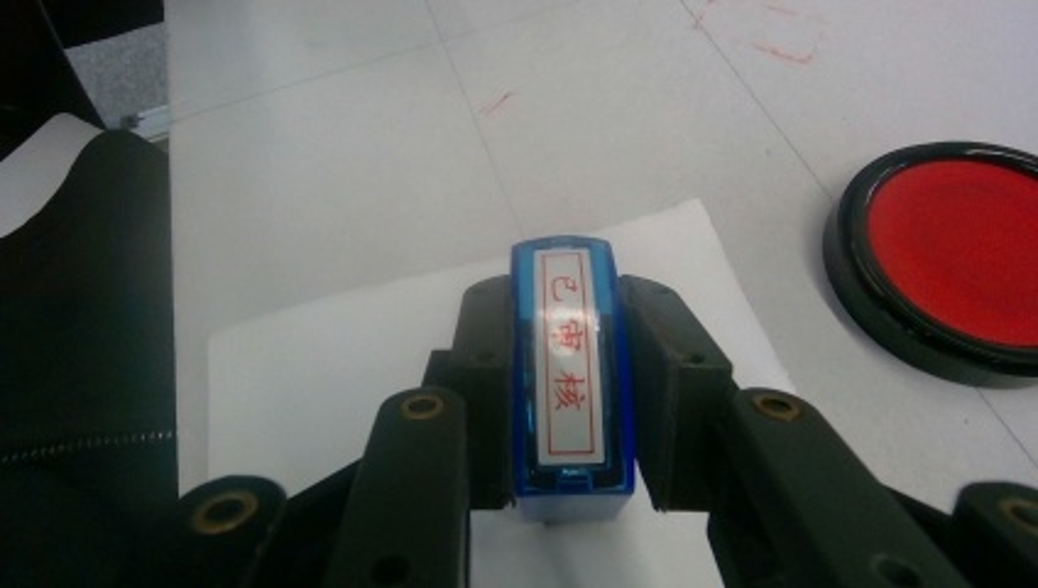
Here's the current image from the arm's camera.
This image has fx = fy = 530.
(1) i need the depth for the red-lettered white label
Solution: ~80 mm
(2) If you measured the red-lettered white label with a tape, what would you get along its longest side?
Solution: ~37 mm
